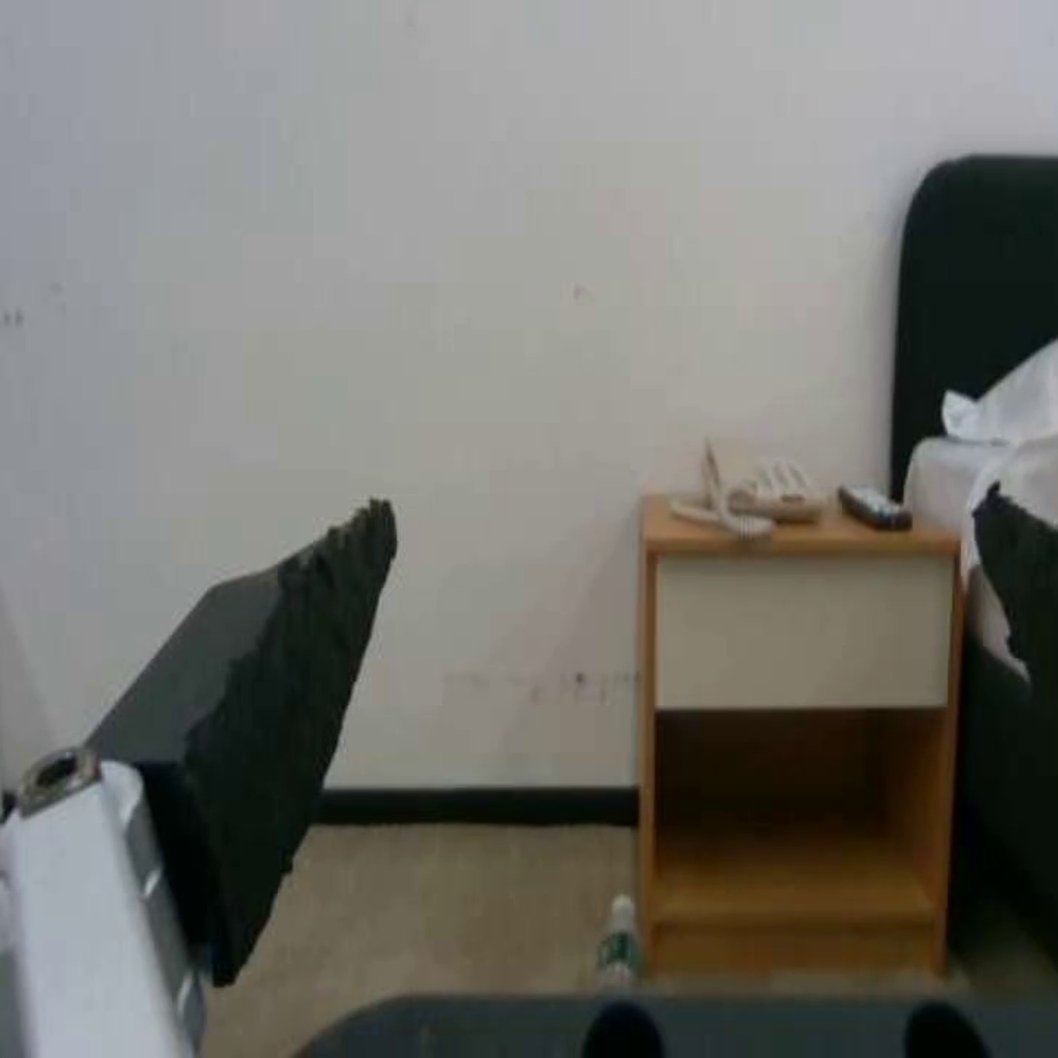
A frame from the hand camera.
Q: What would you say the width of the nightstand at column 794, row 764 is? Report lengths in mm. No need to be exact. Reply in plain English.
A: Width-wise, the nightstand at column 794, row 764 comes in at 420mm.
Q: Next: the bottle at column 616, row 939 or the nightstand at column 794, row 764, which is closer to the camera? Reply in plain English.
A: Measured from the camera, the closer of the bottle at column 616, row 939 and the nightstand at column 794, row 764 is the bottle.
